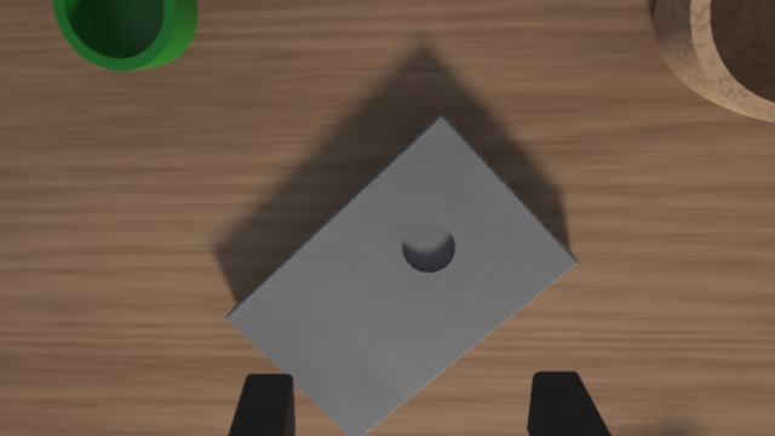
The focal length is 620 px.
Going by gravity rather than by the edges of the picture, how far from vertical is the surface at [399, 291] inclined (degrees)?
90°
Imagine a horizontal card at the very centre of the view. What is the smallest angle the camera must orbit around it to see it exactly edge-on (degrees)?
75°
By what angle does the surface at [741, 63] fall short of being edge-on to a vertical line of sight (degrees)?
90°
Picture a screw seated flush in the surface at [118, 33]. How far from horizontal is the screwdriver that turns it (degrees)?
90°
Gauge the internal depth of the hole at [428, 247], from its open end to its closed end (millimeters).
3 mm
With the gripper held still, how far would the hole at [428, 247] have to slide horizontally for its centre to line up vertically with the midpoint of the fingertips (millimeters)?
16 mm
